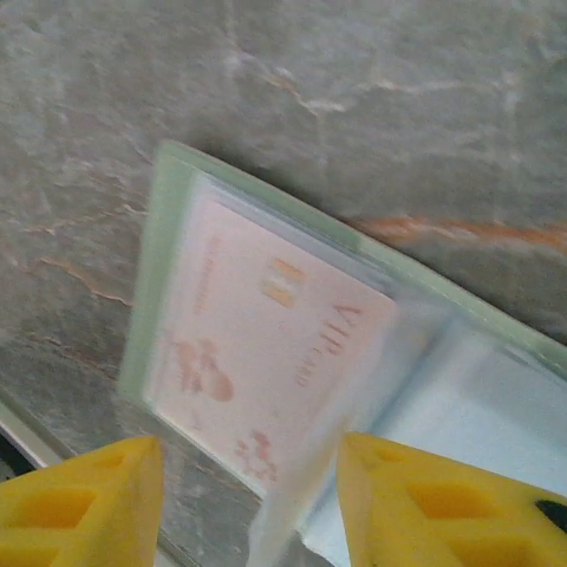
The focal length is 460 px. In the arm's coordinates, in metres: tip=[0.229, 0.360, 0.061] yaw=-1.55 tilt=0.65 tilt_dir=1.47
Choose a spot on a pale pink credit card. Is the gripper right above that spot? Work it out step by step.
Pale pink credit card: at (268, 327)
Where the gripper would land: (327, 377)
Gap right in the picture ~ -0.018 m
Gap up in the picture ~ 0.009 m
Picture right, in the arm's axes = (cos(yaw), sin(yaw)) = (cos(-1.55), sin(-1.55)) = (0.021, -1.000)
Picture up, in the arm's axes = (-sin(yaw), cos(yaw)) = (1.000, 0.021)
Move = gap right * picture right + gap up * picture up = -0.018 * (0.021, -1.000) + 0.009 * (1.000, 0.021) = (0.009, 0.018) m
Goal = tip + move = (0.229, 0.360) + (0.009, 0.018) = (0.238, 0.378) m
Distance to move = sqrt(0.009**2 + 0.018**2) = 0.02012 m
Lined up (within 0.02 m)? 0.02012 >= 0.02, so no
